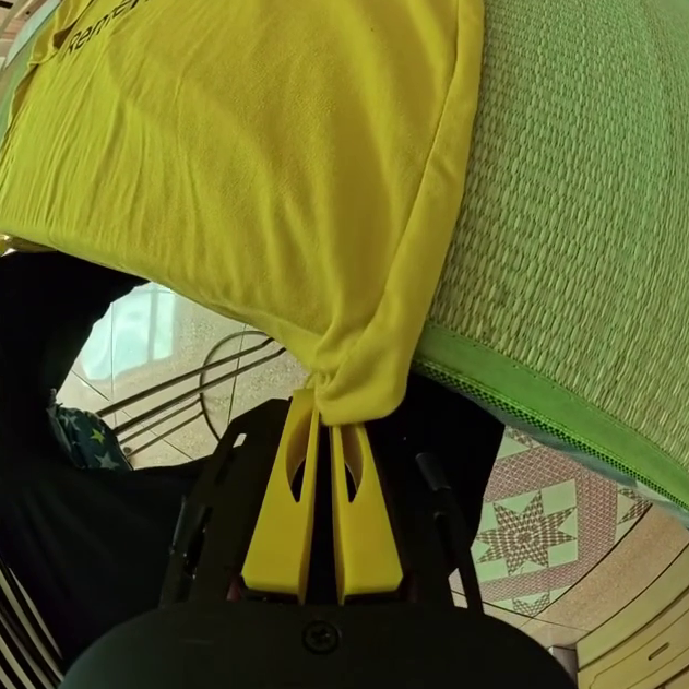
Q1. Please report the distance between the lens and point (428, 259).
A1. ~135mm

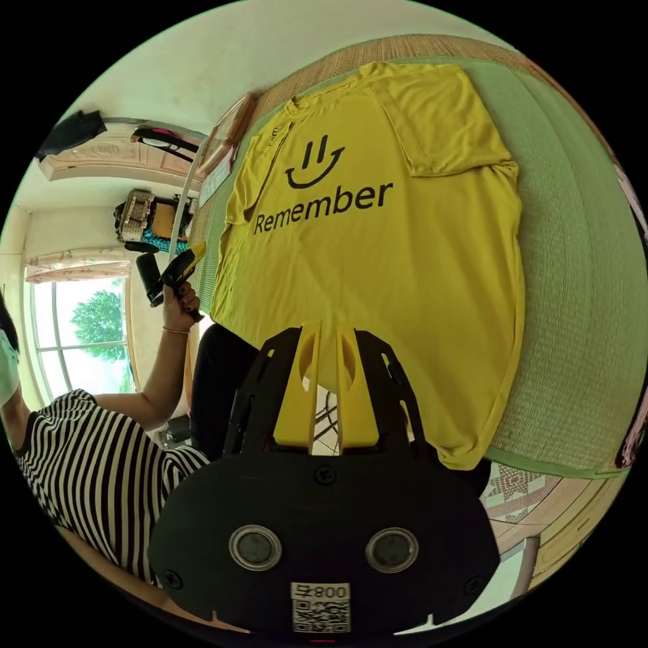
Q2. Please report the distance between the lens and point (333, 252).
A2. ~316mm

